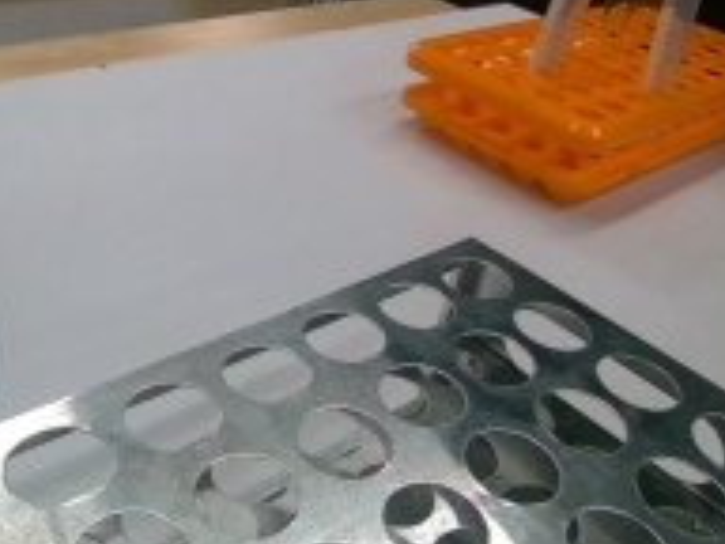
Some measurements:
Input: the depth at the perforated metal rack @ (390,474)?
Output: approx. 15.6 cm
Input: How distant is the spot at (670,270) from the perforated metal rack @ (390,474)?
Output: approx. 27.1 cm
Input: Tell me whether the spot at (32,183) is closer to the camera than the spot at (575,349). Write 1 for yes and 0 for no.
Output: 0
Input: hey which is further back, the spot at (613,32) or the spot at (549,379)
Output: the spot at (613,32)
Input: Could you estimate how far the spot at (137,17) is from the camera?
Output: approx. 178.4 cm
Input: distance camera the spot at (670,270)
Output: approx. 38.8 cm
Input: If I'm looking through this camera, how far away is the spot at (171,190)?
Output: approx. 37.2 cm
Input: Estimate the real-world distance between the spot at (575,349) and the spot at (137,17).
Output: approx. 178.0 cm
